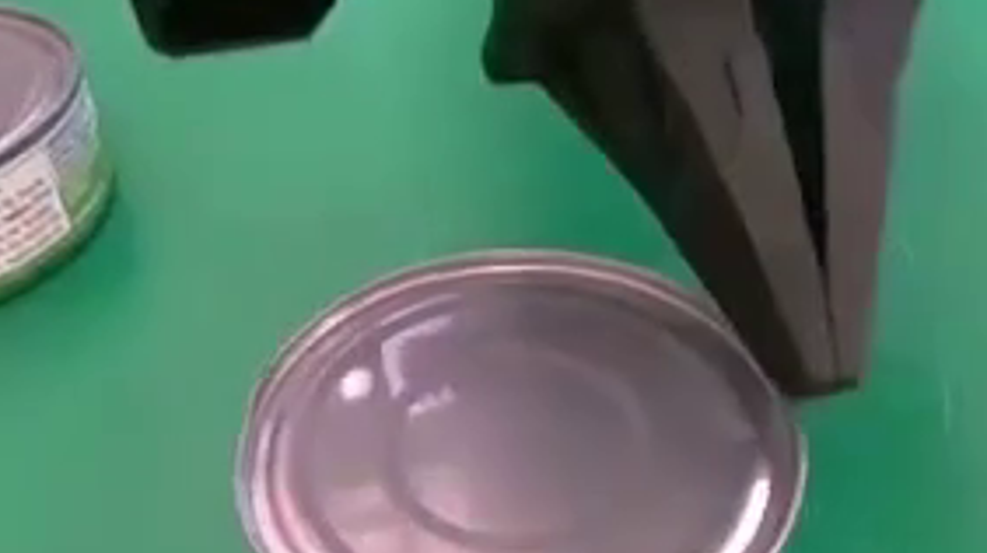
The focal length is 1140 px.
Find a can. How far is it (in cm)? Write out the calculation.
Location: (526, 442)
Opposite edges: (248, 524), (800, 433)
Size in pixels = √((800 − 248)² + (524 − 433)²) = 559 px
Real size ≈ 7.6 cm
Depth = focal length × real size ÷ size in pixels = 1140 × 7.6 ÷ 559 = 15.5 cm
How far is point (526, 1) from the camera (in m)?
0.162
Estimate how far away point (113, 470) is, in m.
0.219
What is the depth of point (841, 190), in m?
0.153
